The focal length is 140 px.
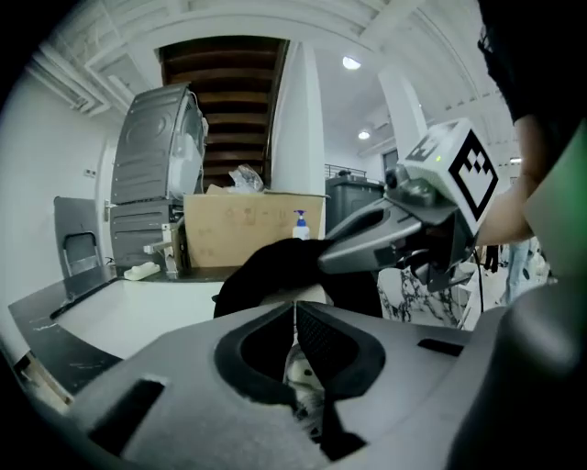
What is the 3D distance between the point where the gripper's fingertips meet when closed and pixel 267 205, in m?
0.402

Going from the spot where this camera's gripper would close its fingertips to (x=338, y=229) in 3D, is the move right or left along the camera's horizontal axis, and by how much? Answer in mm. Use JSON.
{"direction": "right", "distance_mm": 46}

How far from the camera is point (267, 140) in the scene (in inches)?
67.60

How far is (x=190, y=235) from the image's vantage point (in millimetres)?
434

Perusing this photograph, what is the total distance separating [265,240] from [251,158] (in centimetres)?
189.4

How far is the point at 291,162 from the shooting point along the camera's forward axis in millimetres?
1110

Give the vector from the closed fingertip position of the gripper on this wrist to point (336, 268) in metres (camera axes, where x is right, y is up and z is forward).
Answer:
(0.030, 0.021, 0.013)

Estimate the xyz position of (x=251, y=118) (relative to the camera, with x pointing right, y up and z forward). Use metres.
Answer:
(-0.542, 1.456, 1.411)

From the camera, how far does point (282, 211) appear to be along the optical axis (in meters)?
0.488

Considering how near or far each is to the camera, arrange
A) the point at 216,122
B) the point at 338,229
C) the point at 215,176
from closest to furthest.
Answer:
the point at 338,229 → the point at 216,122 → the point at 215,176

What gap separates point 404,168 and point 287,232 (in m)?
0.434

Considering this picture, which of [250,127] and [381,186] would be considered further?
[250,127]

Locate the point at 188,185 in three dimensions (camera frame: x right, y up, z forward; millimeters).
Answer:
(-704, 318, 759)

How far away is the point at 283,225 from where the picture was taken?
0.504 metres

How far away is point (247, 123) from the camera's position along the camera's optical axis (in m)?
1.420

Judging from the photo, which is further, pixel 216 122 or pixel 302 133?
pixel 216 122

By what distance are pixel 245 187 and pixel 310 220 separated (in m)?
0.320

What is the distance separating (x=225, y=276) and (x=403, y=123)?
166.6cm

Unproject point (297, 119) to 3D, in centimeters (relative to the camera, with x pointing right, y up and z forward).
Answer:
(2.3, 88.3, 89.2)

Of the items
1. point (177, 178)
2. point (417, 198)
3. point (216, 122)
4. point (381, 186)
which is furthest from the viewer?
point (216, 122)

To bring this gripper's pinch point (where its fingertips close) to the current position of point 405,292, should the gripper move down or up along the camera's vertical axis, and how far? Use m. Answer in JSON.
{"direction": "down", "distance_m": 0.221}

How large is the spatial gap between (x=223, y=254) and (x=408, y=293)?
81.3 cm

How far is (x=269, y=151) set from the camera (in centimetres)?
189.7

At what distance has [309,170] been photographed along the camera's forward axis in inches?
29.87

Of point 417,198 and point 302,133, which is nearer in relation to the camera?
point 417,198

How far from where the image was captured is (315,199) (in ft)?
1.684

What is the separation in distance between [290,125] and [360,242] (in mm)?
1407
